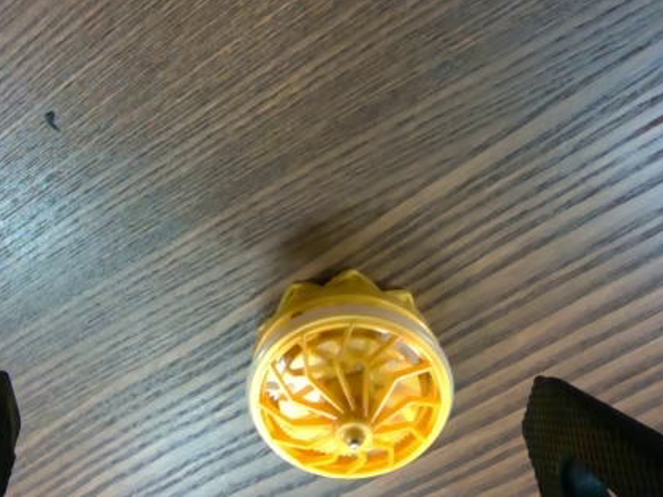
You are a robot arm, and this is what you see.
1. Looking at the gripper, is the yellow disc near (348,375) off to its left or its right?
Right
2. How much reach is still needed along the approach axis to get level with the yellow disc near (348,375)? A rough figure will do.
2 cm
